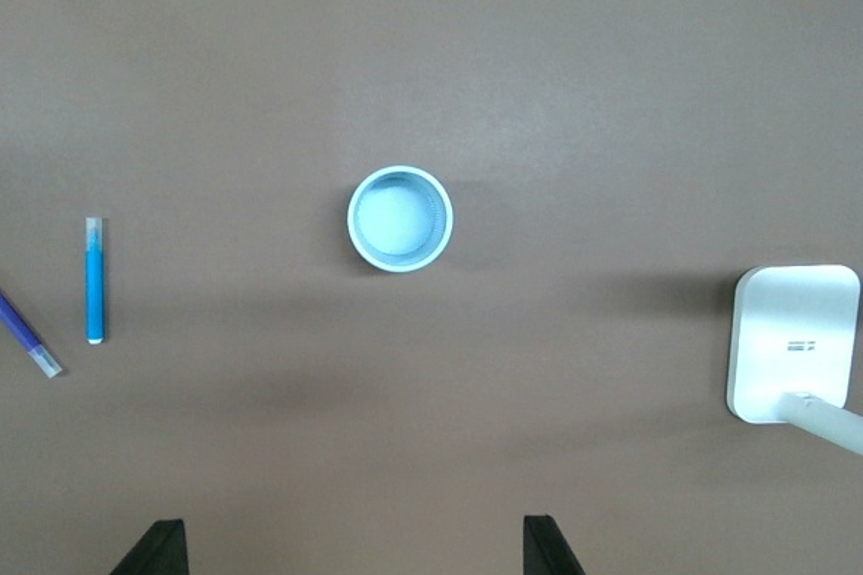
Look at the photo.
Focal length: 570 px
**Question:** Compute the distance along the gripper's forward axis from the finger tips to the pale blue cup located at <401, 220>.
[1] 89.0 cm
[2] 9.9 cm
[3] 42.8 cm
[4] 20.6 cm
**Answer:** 3

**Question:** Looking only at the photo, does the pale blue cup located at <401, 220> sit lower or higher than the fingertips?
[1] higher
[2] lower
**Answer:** 1

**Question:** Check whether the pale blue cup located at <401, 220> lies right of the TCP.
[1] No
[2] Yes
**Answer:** 2

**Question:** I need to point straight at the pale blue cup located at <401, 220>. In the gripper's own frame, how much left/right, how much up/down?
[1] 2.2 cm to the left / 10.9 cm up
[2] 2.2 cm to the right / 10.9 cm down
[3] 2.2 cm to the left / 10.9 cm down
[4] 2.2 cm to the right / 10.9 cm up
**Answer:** 4

